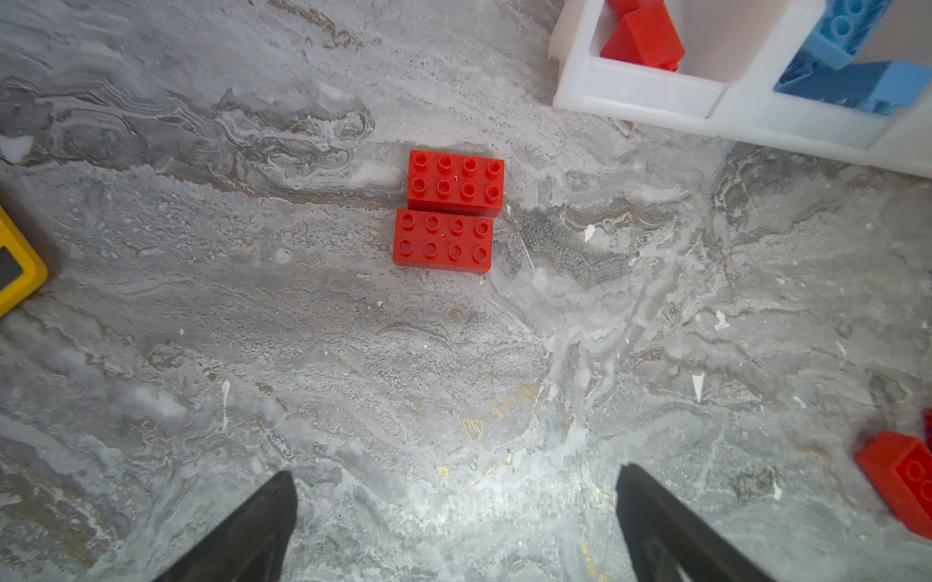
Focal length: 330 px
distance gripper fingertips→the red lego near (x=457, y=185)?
17.4 centimetres
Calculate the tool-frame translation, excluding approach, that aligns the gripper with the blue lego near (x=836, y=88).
right 26.2 centimetres, up 10.9 centimetres
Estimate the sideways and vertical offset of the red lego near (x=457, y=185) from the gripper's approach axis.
right 0.3 centimetres, up 5.4 centimetres
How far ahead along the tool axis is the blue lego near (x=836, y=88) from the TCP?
19.6 centimetres
